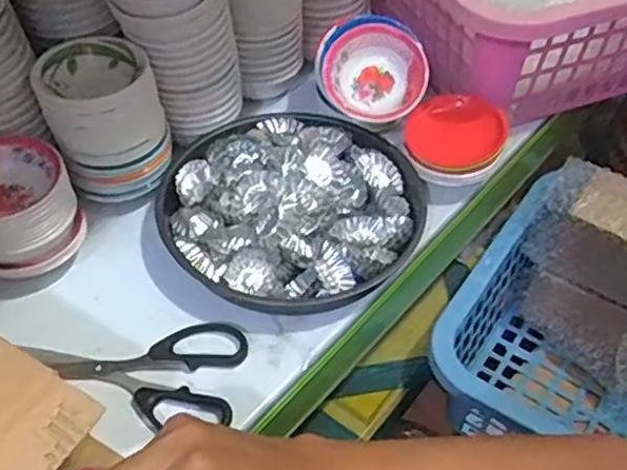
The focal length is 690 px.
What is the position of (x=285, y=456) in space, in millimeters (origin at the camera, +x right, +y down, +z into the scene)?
(-17, 134, 414)

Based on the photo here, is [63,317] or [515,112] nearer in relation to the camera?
[63,317]

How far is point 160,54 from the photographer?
1.874 ft

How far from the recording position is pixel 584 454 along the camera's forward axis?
425mm

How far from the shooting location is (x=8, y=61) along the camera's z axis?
53.0 centimetres

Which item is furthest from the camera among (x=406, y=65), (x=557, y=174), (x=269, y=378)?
(x=557, y=174)

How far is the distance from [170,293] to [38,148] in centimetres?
15.0

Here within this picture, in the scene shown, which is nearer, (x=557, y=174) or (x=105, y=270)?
(x=105, y=270)

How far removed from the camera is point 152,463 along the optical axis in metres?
0.37

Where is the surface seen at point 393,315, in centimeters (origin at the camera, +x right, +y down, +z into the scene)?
(8.2, 8.2, 69.9)

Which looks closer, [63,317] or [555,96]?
[63,317]

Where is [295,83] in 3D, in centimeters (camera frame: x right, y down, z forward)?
(-1.8, -15.8, 73.2)

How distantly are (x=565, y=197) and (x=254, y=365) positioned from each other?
0.35 metres

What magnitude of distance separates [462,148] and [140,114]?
0.881 ft

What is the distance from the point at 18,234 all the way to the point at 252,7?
0.27 meters

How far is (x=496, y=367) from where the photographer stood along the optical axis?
2.439 ft

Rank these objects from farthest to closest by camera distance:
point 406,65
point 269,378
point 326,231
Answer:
point 406,65
point 326,231
point 269,378

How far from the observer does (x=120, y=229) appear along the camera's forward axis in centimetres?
59.5

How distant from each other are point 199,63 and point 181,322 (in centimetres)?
21.8

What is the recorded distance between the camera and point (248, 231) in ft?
1.85

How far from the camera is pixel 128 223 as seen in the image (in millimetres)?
598

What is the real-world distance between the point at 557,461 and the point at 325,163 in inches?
11.65

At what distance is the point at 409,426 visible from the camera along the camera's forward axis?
0.97 metres
